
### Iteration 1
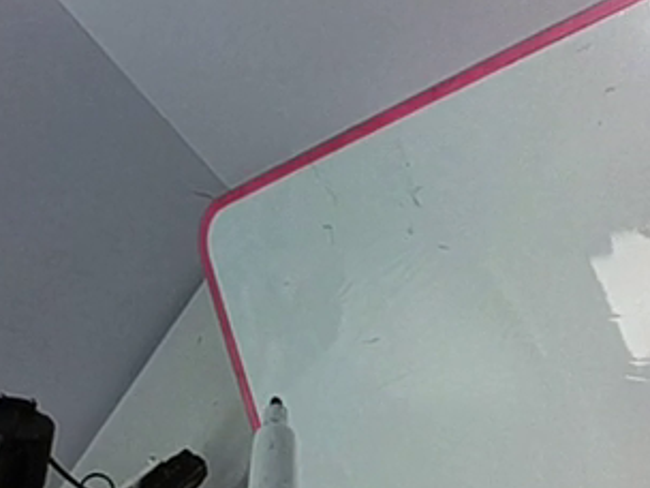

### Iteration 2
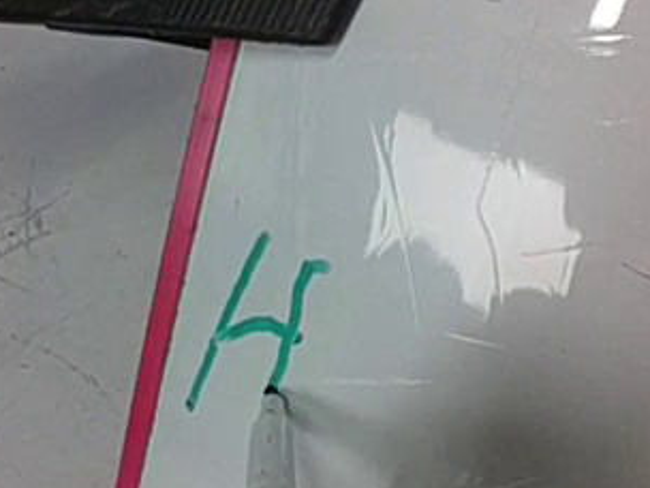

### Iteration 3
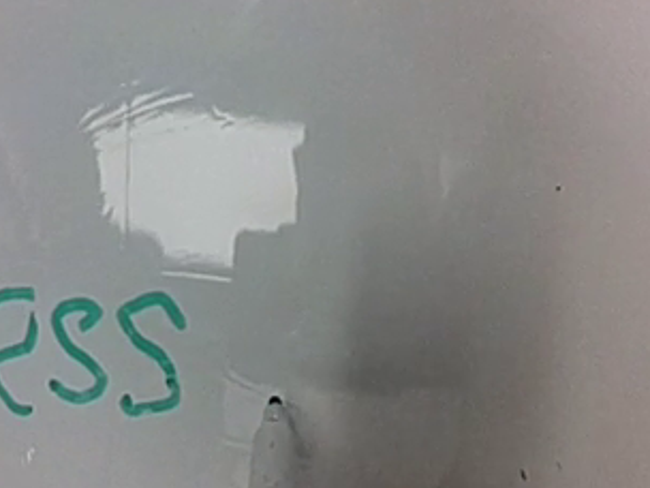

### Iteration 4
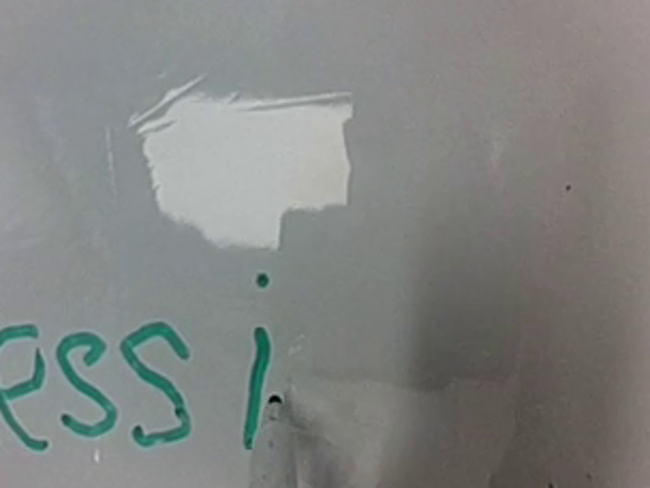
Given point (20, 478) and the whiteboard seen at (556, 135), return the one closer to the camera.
The whiteboard seen at (556, 135)
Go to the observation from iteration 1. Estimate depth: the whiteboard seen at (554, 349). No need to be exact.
268 mm
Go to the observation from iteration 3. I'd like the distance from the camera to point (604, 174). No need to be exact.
154 mm
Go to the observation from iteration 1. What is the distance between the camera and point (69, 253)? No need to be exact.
884 mm
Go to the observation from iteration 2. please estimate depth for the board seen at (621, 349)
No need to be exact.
122 mm
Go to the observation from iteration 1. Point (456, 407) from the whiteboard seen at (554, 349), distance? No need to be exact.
50 mm
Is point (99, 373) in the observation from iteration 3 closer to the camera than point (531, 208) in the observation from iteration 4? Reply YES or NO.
NO
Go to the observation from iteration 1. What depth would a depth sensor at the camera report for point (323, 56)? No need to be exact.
772 mm
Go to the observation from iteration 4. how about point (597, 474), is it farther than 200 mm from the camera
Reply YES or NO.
NO
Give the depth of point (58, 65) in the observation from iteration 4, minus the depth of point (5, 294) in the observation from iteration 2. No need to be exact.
-189 mm
